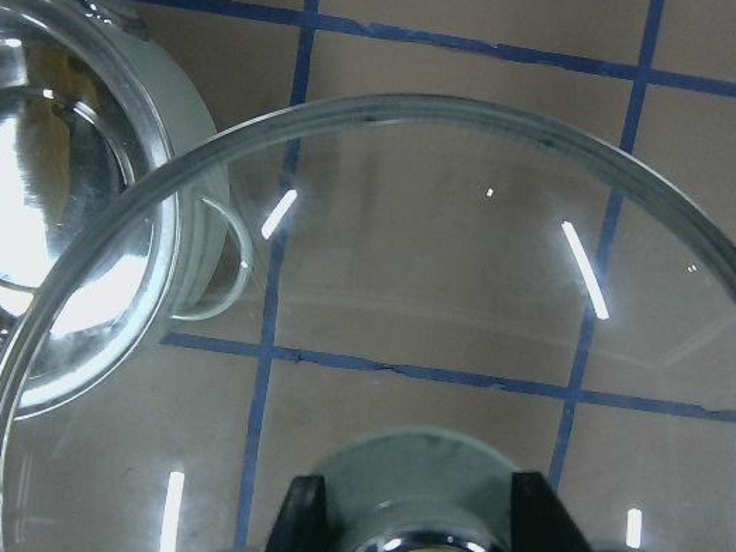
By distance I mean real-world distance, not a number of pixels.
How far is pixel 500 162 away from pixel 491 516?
0.347m

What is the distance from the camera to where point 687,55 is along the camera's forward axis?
455 mm

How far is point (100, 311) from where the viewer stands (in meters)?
0.360

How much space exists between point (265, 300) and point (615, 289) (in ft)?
0.849

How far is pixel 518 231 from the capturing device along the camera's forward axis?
1.550 ft

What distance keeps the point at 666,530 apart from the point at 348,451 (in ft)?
1.471

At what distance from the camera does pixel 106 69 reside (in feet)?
1.088

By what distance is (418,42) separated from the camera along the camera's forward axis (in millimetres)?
451

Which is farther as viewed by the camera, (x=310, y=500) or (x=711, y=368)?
(x=711, y=368)

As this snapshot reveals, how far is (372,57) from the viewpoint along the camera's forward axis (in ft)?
1.483

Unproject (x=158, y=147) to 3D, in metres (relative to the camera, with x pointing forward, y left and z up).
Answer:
(0.335, 0.107, 0.066)

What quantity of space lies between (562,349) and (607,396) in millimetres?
52

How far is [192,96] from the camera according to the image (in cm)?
41.9

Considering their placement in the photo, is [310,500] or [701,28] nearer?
[310,500]

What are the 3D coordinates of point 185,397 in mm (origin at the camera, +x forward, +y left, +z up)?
(494, 138, -92)

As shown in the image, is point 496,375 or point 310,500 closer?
point 310,500

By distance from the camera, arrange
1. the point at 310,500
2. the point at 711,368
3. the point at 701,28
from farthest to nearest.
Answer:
1. the point at 711,368
2. the point at 701,28
3. the point at 310,500

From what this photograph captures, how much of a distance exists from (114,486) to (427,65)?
391 millimetres

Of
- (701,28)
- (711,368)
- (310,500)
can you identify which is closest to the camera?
(310,500)

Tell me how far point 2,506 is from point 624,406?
43.8 centimetres

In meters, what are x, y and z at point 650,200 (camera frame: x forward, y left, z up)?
(0.194, -0.084, 0.022)

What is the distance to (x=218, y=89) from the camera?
0.454 meters

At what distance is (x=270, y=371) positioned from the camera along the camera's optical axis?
0.493 meters
